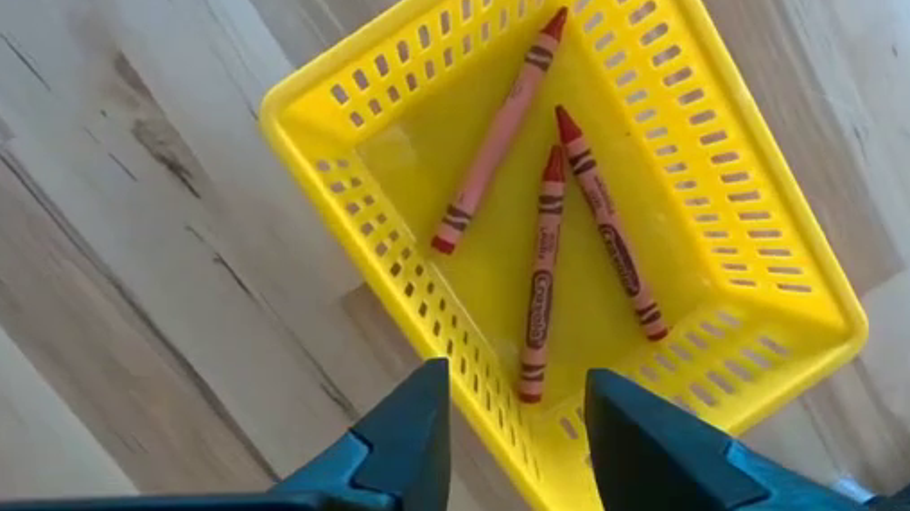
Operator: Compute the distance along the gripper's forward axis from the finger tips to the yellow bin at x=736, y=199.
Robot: About 0.086 m.
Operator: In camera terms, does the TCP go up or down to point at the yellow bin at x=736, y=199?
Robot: Up.
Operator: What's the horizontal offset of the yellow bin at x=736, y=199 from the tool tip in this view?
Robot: Right 0.071 m.
